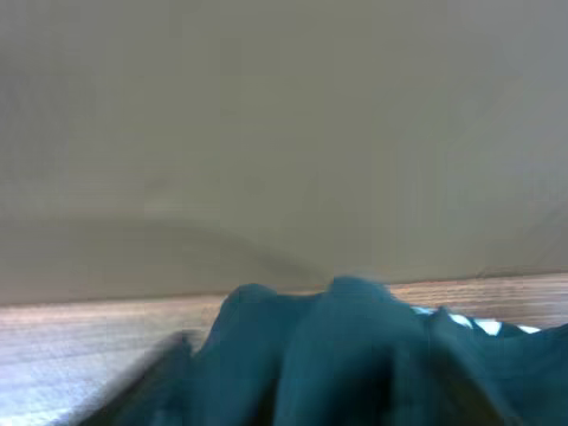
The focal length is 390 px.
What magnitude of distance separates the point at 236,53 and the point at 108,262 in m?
0.163

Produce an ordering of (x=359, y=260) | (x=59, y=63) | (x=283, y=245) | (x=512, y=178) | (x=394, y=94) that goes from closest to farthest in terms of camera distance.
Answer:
1. (x=59, y=63)
2. (x=394, y=94)
3. (x=512, y=178)
4. (x=283, y=245)
5. (x=359, y=260)

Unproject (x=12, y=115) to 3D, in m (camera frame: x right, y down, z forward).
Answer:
(-0.092, -0.033, 0.132)

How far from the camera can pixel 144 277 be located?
0.827ft

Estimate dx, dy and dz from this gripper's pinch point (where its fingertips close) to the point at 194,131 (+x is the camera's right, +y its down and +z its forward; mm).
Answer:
(-36, -64, 51)

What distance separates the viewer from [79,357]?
257mm

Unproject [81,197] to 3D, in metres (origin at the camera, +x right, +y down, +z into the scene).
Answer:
(-0.091, -0.007, 0.174)

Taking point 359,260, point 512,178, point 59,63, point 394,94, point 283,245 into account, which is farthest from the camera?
point 359,260

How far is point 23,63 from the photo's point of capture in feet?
0.378

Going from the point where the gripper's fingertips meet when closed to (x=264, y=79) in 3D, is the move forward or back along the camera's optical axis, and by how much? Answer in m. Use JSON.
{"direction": "forward", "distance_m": 0.033}

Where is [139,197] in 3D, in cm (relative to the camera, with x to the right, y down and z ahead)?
(-6.6, -0.7, 17.8)

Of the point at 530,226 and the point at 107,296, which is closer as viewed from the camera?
the point at 530,226

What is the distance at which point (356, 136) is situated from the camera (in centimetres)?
15.5

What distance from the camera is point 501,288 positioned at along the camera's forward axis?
1.005 feet

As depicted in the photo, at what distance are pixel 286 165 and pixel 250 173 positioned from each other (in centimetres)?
1.7

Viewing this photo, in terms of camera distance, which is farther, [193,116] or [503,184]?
[503,184]

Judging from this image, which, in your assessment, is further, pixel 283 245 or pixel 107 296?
pixel 107 296

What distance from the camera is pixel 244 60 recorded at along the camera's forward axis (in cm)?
12.1

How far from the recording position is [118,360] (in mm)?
258

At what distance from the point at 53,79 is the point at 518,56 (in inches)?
5.99

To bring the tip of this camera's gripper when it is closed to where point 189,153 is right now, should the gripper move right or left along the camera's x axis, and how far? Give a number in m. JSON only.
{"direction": "left", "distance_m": 0.040}

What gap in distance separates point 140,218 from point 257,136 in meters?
0.082

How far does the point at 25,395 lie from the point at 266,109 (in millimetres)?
241

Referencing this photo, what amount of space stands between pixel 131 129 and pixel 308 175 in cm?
7.6

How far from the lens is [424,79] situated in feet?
0.435

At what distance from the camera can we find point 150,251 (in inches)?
8.79

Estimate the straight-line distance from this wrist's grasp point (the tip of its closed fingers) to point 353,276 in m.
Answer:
0.194
